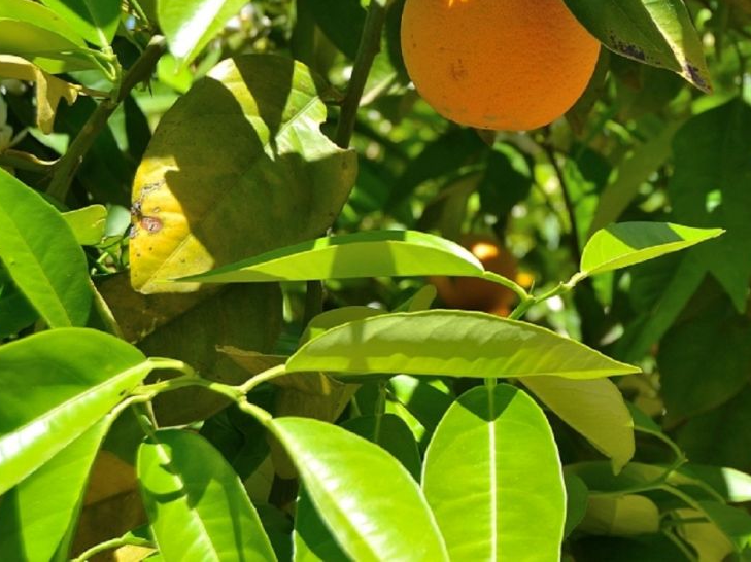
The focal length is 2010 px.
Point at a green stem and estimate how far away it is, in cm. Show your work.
Location: (103, 119)
Endpoints: (49, 192), (160, 37)
Span in pixels = √((160 − 49)² + (192 − 37)²) = 191 px
Real span ≈ 6.8 cm
Distance = focal length × real span ÷ span in pixels = 2010 × 6.8 ÷ 191 = 71.6 cm
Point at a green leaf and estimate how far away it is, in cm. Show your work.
Location: (451, 348)
Endpoints: (304, 345), (639, 370)
Span in pixels = √((639 − 304)² + (370 − 345)²) = 336 px
Real span ≈ 9.9 cm
Distance = focal length × real span ÷ span in pixels = 2010 × 9.9 ÷ 336 = 59.2 cm
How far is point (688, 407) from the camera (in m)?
0.94
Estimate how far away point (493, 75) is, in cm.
69.9
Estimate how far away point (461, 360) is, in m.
0.59
